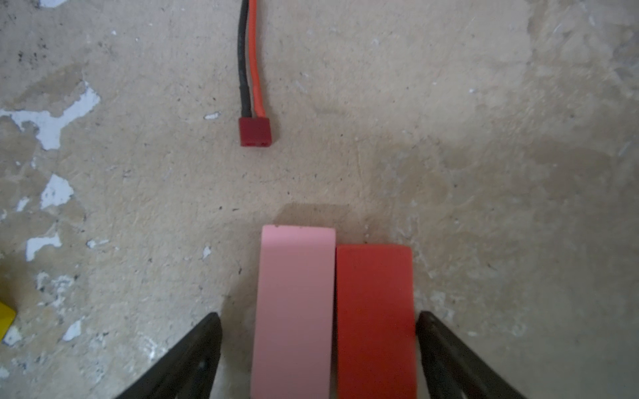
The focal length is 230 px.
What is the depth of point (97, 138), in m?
0.106
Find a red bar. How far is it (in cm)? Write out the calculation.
Pixel: (376, 316)
Edges: (336, 322), (414, 321)
Span in the image = √((414 − 336)² + (322 − 321)²) = 78 px
Actual span ≈ 3.0 cm
Depth = focal length × actual span / span in the image = 230 × 3.0 / 78 = 8.8 cm
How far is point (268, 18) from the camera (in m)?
0.113
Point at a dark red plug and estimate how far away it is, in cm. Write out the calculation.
Pixel: (254, 126)
Edges: (239, 132), (270, 132)
Span in the image = 270 − 239 = 31 px
Actual span ≈ 1.3 cm
Depth = focal length × actual span / span in the image = 230 × 1.3 / 31 = 9.6 cm
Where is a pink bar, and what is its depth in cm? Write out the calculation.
Pixel: (296, 283)
Edges: (256, 311), (332, 315)
Span in the image = √((332 − 256)² + (315 − 311)²) = 76 px
Actual span ≈ 2.9 cm
Depth = focal length × actual span / span in the image = 230 × 2.9 / 76 = 8.8 cm
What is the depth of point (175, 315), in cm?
9.9
